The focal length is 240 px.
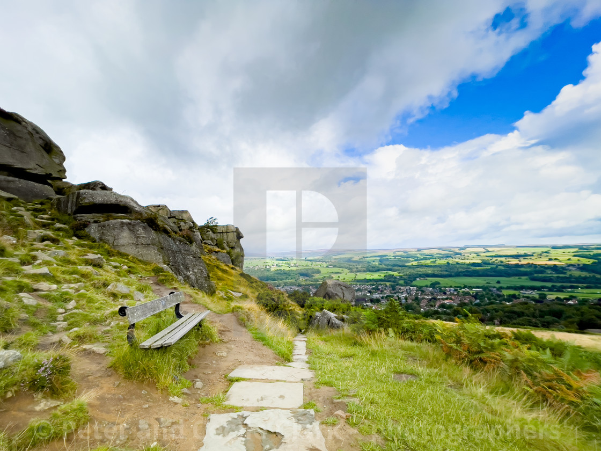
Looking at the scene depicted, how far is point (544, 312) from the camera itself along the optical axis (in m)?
6.73

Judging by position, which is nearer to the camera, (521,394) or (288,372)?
(521,394)

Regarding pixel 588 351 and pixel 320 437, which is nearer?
pixel 320 437

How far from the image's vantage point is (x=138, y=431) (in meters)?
2.62

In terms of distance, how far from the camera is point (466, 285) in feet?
61.1

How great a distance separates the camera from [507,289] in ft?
46.8

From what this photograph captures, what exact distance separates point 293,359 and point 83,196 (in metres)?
12.8

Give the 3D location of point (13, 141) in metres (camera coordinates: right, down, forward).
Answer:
(-16.17, -4.73, 13.76)

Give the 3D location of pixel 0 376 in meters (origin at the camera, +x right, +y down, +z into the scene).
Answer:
(-3.12, 1.57, 2.54)

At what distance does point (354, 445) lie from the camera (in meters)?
2.49

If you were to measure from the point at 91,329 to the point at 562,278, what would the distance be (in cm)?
2244

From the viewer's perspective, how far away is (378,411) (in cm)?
309

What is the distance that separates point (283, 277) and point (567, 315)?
142 feet

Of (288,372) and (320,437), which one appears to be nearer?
(320,437)

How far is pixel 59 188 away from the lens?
15.2 metres

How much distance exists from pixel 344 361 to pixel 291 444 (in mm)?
3556

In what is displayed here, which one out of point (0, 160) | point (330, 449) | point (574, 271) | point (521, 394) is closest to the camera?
point (330, 449)

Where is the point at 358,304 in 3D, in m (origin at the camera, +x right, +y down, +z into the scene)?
(5.22, 7.11, 22.11)

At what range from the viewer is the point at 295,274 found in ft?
155

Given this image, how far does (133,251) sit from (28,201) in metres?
7.12

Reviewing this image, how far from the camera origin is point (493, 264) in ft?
97.3

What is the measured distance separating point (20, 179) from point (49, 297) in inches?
509

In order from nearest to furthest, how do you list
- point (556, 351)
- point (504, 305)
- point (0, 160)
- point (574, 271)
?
point (556, 351), point (504, 305), point (0, 160), point (574, 271)
